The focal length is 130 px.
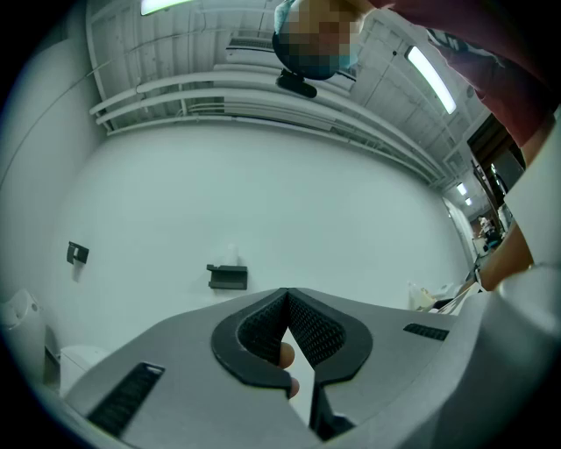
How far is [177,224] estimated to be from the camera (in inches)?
23.63

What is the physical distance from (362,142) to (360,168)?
65.0cm

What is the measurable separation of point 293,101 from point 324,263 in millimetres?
1461

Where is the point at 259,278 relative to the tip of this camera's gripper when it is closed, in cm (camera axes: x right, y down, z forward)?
(-12.5, 20.4, 47.6)

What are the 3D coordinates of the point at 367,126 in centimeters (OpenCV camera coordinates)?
(99.5, -115.5, 121.1)

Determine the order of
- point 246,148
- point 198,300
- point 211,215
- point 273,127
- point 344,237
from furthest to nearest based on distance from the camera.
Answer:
1. point 273,127
2. point 246,148
3. point 344,237
4. point 211,215
5. point 198,300

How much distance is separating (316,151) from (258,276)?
1.248 m

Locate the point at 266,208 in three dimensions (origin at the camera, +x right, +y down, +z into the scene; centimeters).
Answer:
(-10.6, -9.0, 77.2)

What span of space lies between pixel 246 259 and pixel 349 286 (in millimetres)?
577

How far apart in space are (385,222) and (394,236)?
14.9 centimetres

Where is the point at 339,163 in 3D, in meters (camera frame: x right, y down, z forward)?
(0.561, -0.607, 1.213)

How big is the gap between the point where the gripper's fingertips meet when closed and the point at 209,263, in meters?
0.593

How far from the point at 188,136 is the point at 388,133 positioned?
234.3 cm

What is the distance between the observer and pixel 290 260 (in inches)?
26.03

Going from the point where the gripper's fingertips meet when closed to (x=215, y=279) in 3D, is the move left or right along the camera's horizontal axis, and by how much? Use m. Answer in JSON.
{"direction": "left", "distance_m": 0.312}

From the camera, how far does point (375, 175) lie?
131.8 cm

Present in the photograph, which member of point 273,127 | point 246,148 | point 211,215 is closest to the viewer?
point 211,215

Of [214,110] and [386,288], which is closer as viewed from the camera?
[386,288]

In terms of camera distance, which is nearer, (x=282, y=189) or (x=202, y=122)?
(x=282, y=189)

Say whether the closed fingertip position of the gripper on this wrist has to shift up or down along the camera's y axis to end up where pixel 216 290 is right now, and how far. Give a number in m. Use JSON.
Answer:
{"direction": "down", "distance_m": 0.247}

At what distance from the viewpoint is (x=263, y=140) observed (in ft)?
3.625

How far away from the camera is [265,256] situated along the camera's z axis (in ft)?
2.102

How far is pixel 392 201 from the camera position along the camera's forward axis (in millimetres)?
1170

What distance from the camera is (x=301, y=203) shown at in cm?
84.8

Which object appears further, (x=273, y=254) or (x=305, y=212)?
(x=305, y=212)

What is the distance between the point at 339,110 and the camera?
1128mm

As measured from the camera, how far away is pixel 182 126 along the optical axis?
1012mm
